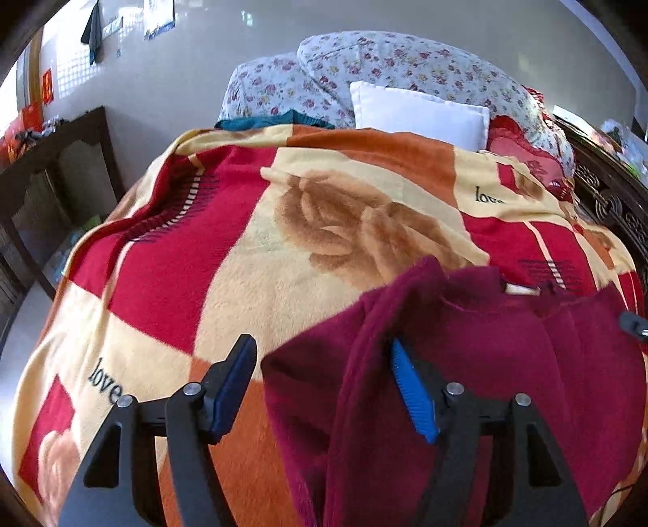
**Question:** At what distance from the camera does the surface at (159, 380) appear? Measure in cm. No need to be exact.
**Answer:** about 13cm

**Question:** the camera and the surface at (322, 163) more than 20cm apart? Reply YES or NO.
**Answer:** YES

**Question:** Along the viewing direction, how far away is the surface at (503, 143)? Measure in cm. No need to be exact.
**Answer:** about 54cm

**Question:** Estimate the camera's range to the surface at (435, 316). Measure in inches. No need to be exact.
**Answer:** about 5in

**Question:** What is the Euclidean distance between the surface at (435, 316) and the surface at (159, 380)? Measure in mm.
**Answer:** about 185mm

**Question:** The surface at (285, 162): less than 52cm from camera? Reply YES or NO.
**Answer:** YES

